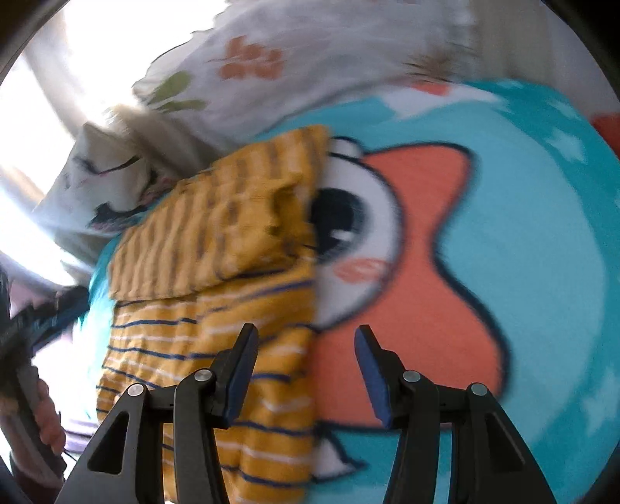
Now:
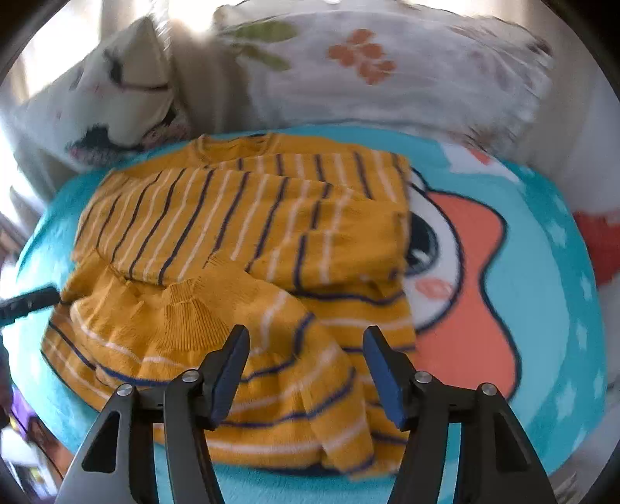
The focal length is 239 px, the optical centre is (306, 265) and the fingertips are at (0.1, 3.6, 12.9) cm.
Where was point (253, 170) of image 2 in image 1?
[195, 192]
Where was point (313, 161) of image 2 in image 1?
[236, 165]
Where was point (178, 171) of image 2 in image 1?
[156, 213]
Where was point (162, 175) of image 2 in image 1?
[149, 220]
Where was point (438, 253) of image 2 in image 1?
[367, 226]
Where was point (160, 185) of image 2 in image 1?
[146, 227]
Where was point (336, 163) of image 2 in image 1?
[252, 159]
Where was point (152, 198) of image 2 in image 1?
[143, 238]
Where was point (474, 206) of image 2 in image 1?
[425, 148]
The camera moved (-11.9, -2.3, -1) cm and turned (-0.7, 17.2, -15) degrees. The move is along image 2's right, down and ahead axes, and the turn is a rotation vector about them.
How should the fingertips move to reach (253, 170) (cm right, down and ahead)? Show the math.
Match in image 1: (195, 192)
Lens distortion: large, but it has little effect on this depth
With the camera's turn undone = (195, 192) rotated by (0.7, -17.2, 15) degrees = (121, 131)
Parallax in x = 121 − 253 = -132 px
Pixels from centre = 121 − 306 = -185 px
Depth = (focal length × move right − pixels from centre × move ahead) ÷ parallax = (239 × (-11.9) − (-185) × (-1)) ÷ (-132) = (-2844.1 − 185) ÷ (-132) = -3029.1 ÷ (-132) = 22.9 cm
Right of the camera ≈ -5.5 cm
Down from the camera ≈ -9.8 cm
From the fingertips = (right, down, depth) − fingertips = (-5.5, -9.8, 22.9) − (0.1, 3.6, 12.9) = (-5.6, -13.4, 10.0) cm
Between the fingers? no
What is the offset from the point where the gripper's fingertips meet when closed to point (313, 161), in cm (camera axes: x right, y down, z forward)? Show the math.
Match in image 1: (236, 165)
Lens distortion: small
With the camera's turn undone = (236, 165) rotated by (0.7, -17.2, 15) degrees = (183, 121)
Parallax in x = 183 − 313 = -130 px
Pixels from centre = 183 − 306 = -123 px
Depth = (focal length × move right − pixels from centre × move ahead) ÷ parallax = (239 × (-11.9) − (-123) × (-1)) ÷ (-130) = (-2844.1 − 123) ÷ (-130) = -2967.1 ÷ (-130) = 22.8 cm
Right of the camera ≈ 0.7 cm
Down from the camera ≈ -10.7 cm
From the fingertips = (right, down, depth) − fingertips = (0.7, -10.7, 22.8) − (0.1, 3.6, 12.9) = (0.6, -14.3, 9.9) cm
Between the fingers? no
